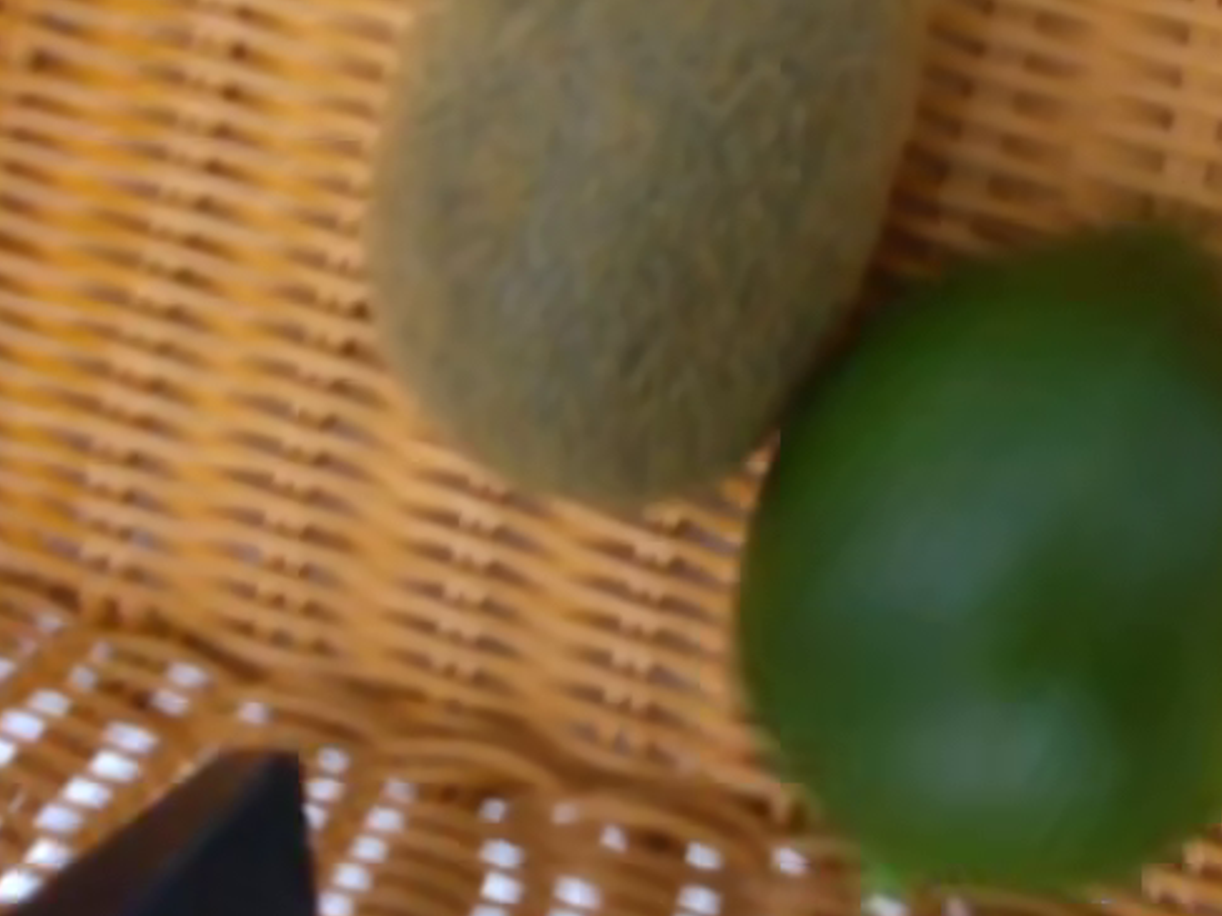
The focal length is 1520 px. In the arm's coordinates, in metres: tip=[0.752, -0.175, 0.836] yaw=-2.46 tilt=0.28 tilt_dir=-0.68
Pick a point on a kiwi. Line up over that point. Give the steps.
Kiwi: at (656, 96)
Spot straight below the gripper: (822, 571)
Offset right in the picture ≈ -0.017 m
Offset up in the picture ≈ 0.059 m
Picture right, in the arm's axes = (cos(yaw), sin(yaw)) = (cos(-2.46), sin(-2.46)) = (-0.777, -0.630)
Picture up, in the arm's axes = (-sin(yaw), cos(yaw)) = (0.630, -0.777)
Move = offset right × picture right + offset up × picture up = -0.017 × (-0.777, -0.630) + 0.059 × (0.630, -0.777) = (0.050, -0.035) m
Goal = tip + move = (0.752, -0.175) + (0.050, -0.035) = (0.802, -0.210) m
Length of the move = √(0.050² + (-0.035)²) = 0.061 m
Already lined up (within 0.02 m)? 0.061 ≥ 0.02, so no
